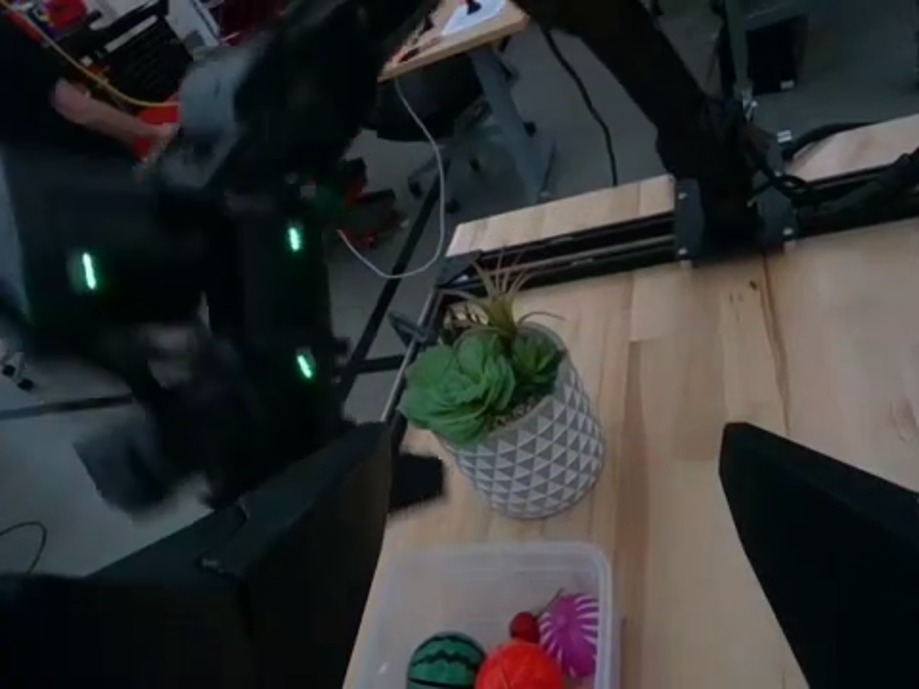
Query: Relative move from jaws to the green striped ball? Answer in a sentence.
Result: I can touch the green striped ball with my fingertips by moving 0.050 m left, 0.293 m down and 0.233 m forward.
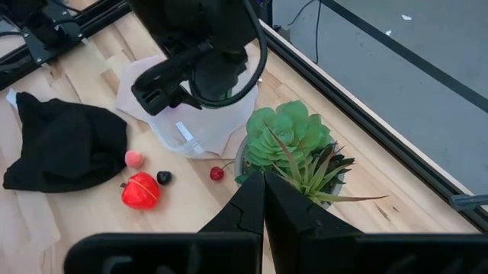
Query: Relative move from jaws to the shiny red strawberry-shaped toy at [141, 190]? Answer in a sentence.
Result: I can touch the shiny red strawberry-shaped toy at [141, 190] with my fingertips by moving 0.168 m left, 0.153 m down and 0.236 m forward.
